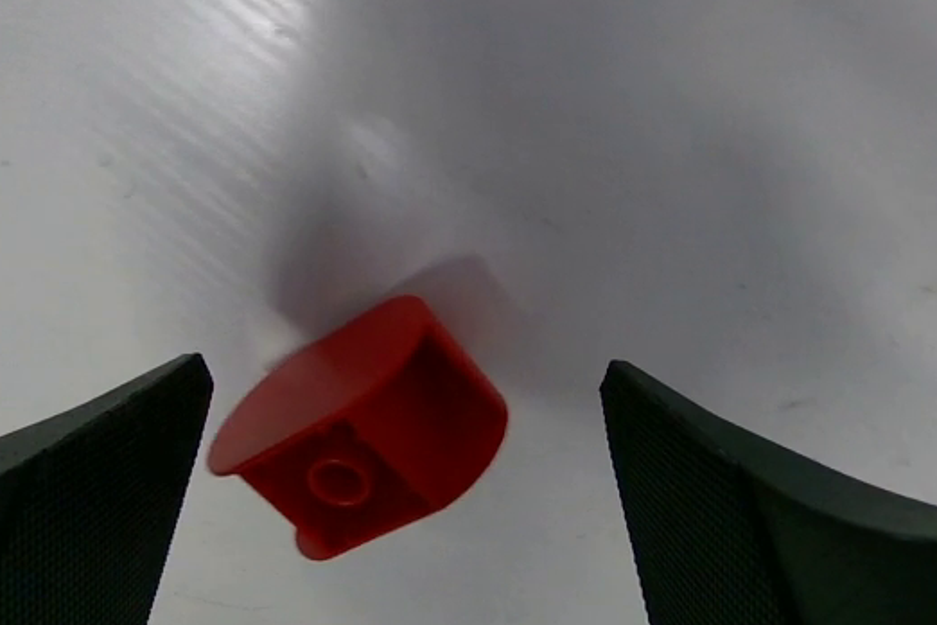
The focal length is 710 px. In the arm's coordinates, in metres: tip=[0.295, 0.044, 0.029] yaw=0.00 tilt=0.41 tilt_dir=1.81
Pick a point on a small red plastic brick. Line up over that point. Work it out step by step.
Small red plastic brick: pixel (374, 426)
Where the gripper would land: (402, 369)
Gap right in the picture ~ -0.003 m
Gap up in the picture ~ -0.002 m
Picture right, in the arm's axes = (cos(yaw), sin(yaw)) = (cos(0.00), sin(0.00)) = (1.000, 0.000)
Picture up, in the arm's axes = (-sin(yaw), cos(yaw)) = (0.000, 1.000)
Move = gap right * picture right + gap up * picture up = -0.003 * (1.000, 0.000) + (-0.002) * (0.000, 1.000) = (-0.003, -0.002) m
Target = tip + move = (0.295, 0.044) + (-0.003, -0.002) = (0.292, 0.042) m
Length of the move = sqrt((-0.003)**2 + (-0.002)**2) = 0.004 m
Lined up to begin with (within 0.02 m)? 0.004 < 0.02, so yes
